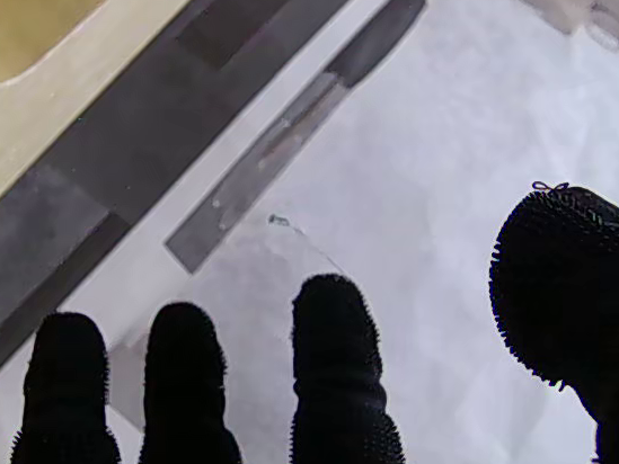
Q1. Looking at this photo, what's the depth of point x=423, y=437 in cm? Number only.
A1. 48.9

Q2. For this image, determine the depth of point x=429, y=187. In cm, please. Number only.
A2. 57.4

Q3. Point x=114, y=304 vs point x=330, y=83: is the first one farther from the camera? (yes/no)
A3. no

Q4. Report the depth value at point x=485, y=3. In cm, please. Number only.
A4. 67.9

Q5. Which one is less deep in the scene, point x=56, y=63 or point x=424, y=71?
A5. point x=56, y=63

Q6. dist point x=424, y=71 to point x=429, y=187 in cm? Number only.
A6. 12.4

